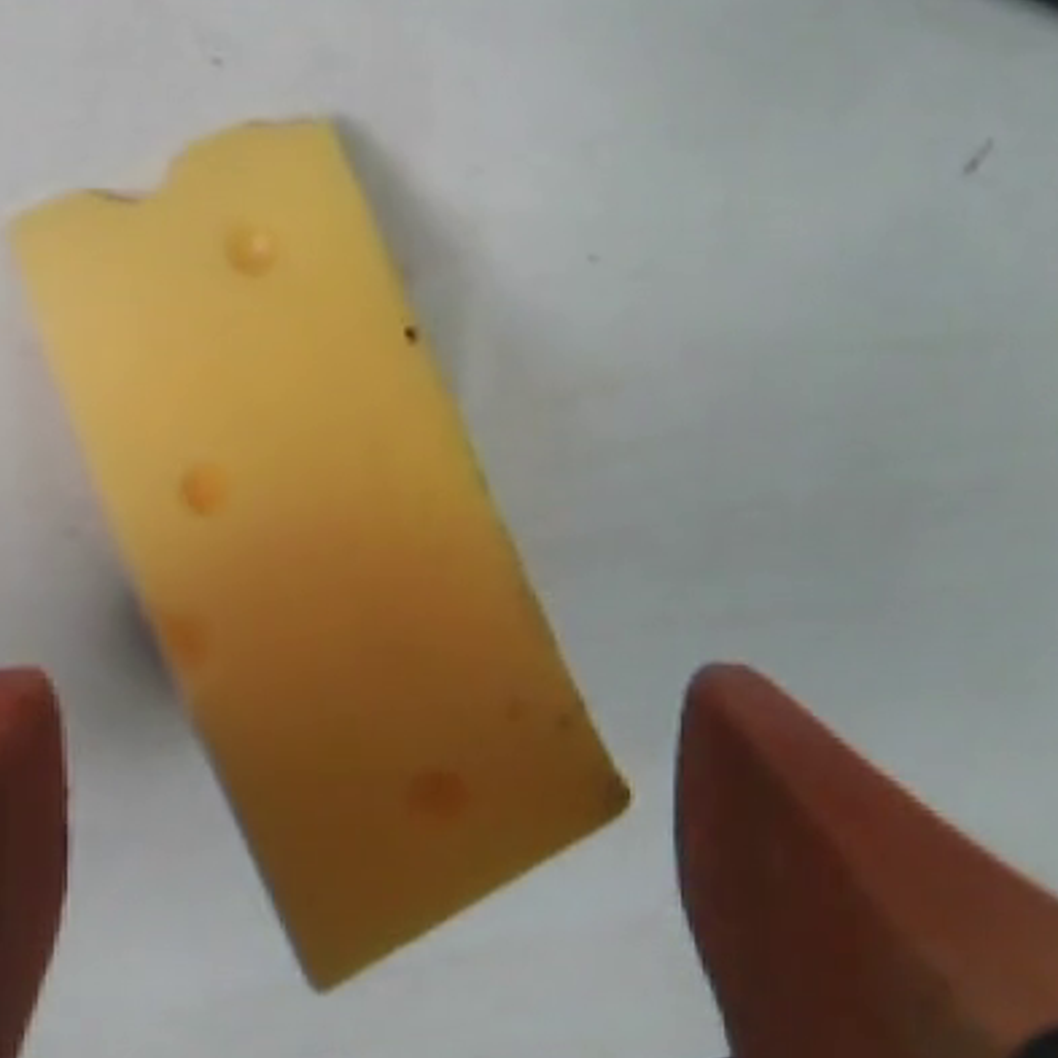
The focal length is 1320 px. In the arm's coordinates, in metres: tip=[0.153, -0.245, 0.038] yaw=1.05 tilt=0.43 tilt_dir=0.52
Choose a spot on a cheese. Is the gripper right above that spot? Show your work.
Cheese: pixel (405, 749)
Where the gripper would land: (375, 772)
Gap right in the image ≈ 0.000 m
Gap up in the image ≈ 0.010 m
Image right, in the arm's axes = (cos(yaw), sin(yaw)) = (cos(1.05), sin(1.05)) = (0.498, 0.867)
Image up, in the arm's axes = (-sin(yaw), cos(yaw)) = (-0.867, 0.498)
Move = gap right × image right + gap up × image up = 0.000 × (0.498, 0.867) + 0.010 × (-0.867, 0.498) = (-0.009, 0.005) m
Target = tip + move = (0.153, -0.245) + (-0.009, 0.005) = (0.144, -0.240) m
Length of the move = √((-0.009)² + 0.005²) = 0.010 m
Lined up (within 0.02 m)? 0.010 < 0.02, so yes
